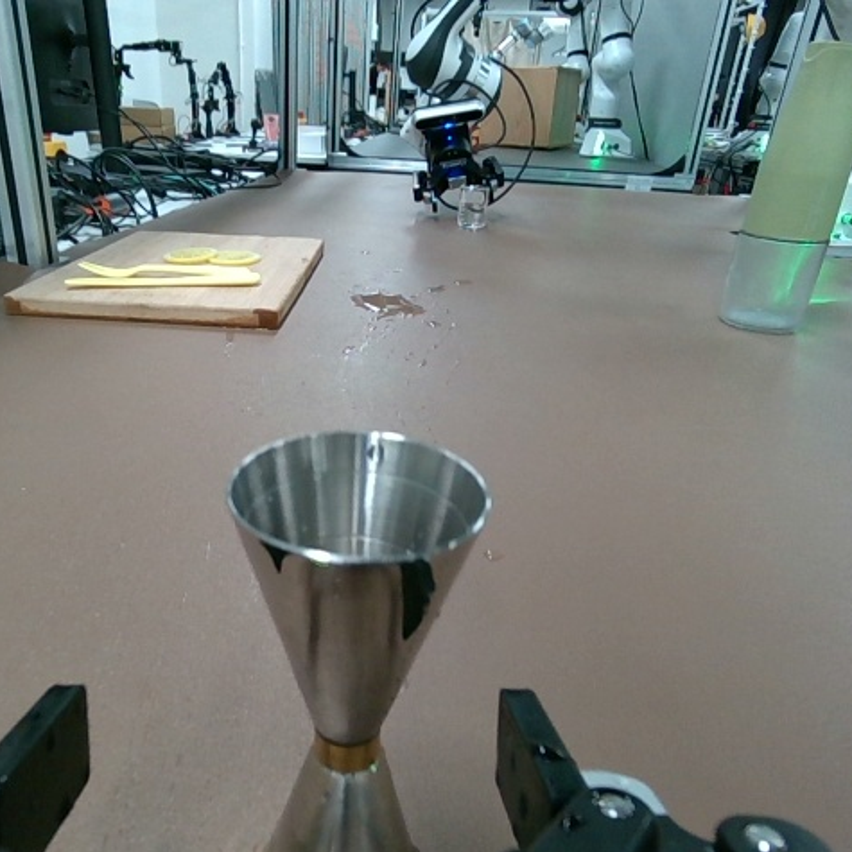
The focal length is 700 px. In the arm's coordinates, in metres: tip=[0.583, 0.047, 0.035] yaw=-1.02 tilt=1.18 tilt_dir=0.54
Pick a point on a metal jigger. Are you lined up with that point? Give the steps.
Metal jigger: pixel (359, 524)
Going straight down, the gripper lands at: (296, 700)
Gap right in the picture ≈ 0.014 m
Gap up in the picture ≈ 0.004 m
Picture right, in the arm's axes = (cos(yaw), sin(yaw)) = (cos(-1.02), sin(-1.02)) = (0.523, -0.852)
Picture up, in the arm's axes = (-sin(yaw), cos(yaw)) = (0.852, 0.523)
Move = gap right × picture right + gap up × picture up = 0.014 × (0.523, -0.852) + 0.004 × (0.852, 0.523) = (0.011, -0.010) m
Target = tip + move = (0.583, 0.047) + (0.011, -0.010) = (0.594, 0.037) m
Distance to move = √(0.011² + (-0.010)²) = 0.015 m
Lined up (within 0.02 m)? 0.015 < 0.02, so yes
